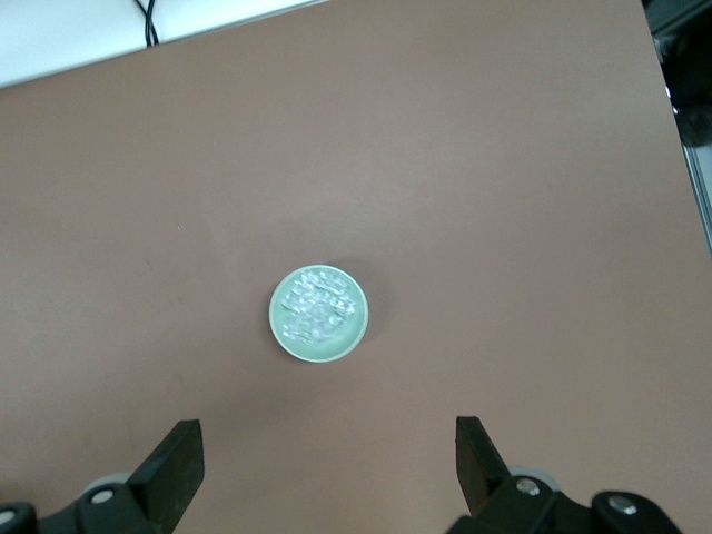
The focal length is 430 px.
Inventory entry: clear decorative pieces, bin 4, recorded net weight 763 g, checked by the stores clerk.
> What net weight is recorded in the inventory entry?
The recorded net weight is 763 g.
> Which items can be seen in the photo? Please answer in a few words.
Bowl, clear pieces, brown surface, black gripper fingers, dark cables
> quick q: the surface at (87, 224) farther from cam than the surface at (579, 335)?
No.
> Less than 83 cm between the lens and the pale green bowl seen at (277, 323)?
Yes.
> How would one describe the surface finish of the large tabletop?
The tabletop is a mostly plain brown with a smooth, slightly glossy finish and a few faint marks.
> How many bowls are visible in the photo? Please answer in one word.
One
